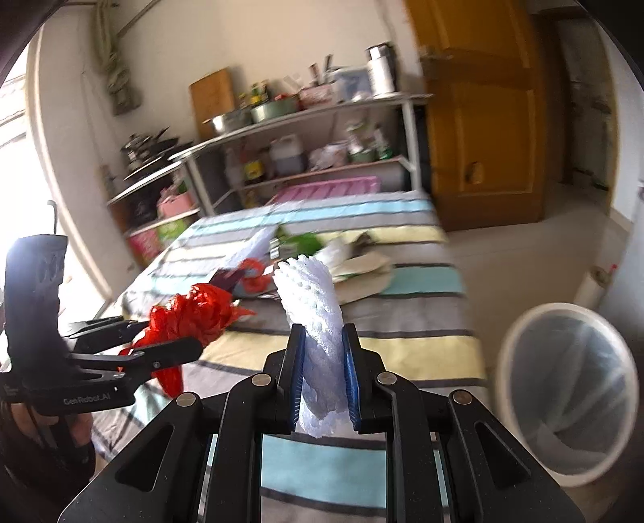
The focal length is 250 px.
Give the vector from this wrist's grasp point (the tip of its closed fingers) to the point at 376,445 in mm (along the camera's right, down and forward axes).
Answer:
(38, 84, 8)

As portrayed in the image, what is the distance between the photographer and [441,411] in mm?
63

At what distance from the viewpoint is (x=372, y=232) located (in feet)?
1.214

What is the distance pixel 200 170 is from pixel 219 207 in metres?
0.232

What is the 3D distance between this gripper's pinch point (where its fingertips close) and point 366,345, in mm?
98

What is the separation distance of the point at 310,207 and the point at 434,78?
925 mm

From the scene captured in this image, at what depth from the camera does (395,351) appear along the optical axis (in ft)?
0.659

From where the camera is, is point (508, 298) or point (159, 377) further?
point (508, 298)

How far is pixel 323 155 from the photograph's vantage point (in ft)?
3.967

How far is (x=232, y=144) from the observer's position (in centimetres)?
122.0

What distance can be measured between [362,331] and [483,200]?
1.266 m

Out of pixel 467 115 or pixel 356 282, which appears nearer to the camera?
pixel 356 282

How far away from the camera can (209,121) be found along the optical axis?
101.4 cm

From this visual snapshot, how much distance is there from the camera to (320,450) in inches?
5.62

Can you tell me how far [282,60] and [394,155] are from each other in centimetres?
84.5

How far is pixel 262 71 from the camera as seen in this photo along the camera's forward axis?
40.88 inches

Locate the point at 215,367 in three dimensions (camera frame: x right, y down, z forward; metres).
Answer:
(-0.108, 0.100, 0.226)

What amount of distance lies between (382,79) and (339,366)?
1008mm

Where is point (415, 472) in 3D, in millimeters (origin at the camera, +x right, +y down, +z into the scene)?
(21, 45, 39)

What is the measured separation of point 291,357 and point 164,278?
427 mm

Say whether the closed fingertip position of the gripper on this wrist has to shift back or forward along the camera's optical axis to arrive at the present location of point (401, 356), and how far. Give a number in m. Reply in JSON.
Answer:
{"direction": "forward", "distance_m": 0.066}

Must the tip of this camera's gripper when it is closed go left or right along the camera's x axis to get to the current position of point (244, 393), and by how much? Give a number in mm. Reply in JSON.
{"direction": "left", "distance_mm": 25}

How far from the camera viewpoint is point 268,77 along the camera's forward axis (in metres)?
1.063

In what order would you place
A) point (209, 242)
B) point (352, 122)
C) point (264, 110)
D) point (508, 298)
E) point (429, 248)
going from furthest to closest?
point (352, 122), point (264, 110), point (508, 298), point (209, 242), point (429, 248)

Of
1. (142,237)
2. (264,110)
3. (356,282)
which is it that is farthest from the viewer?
(142,237)

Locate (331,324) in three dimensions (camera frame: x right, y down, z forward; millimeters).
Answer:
(5, 25, 112)

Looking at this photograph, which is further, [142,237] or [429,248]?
[142,237]
